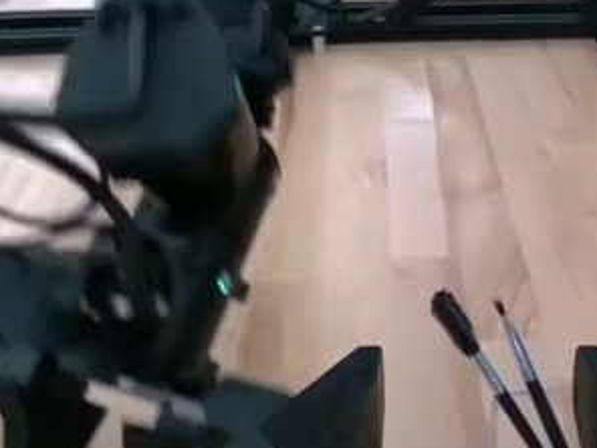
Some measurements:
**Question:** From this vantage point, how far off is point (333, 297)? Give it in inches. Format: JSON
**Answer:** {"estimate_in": 17.2}

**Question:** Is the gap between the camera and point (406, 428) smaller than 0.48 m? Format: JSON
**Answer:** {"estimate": true}

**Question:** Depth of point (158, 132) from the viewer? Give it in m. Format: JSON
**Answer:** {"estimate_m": 0.238}

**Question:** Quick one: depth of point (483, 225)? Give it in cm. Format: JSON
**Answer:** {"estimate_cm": 47.6}

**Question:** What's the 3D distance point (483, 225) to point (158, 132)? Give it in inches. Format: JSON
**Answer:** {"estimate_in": 11.9}

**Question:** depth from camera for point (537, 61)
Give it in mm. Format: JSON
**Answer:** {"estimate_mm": 676}

